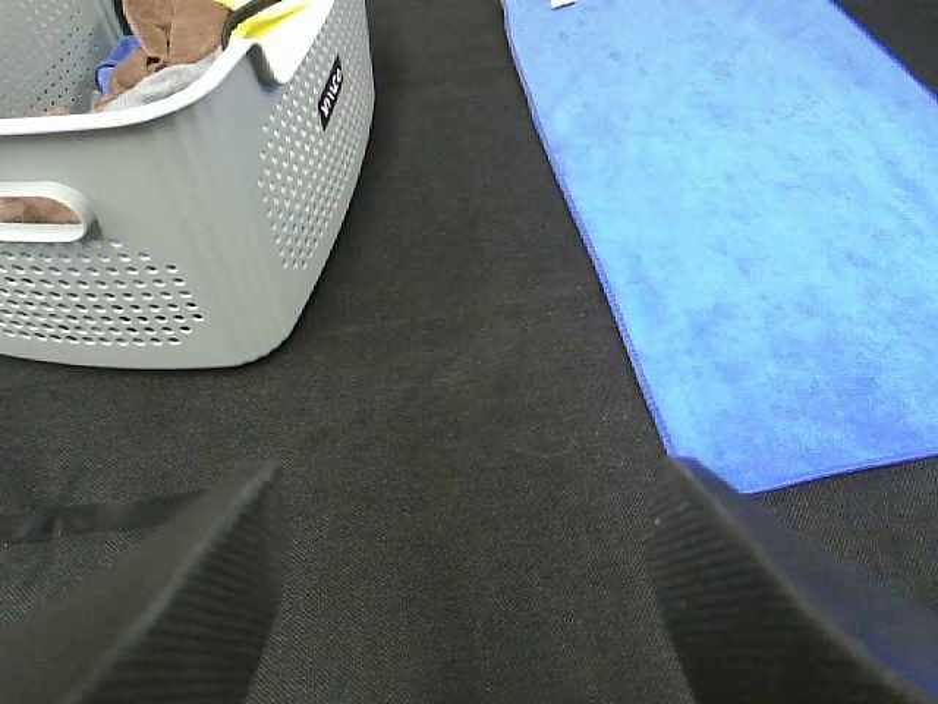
With respect to the fingers, the grey perforated basket @ <210, 194> is located on the left.
The scene depth at the grey perforated basket @ <210, 194> is 0.36 m.
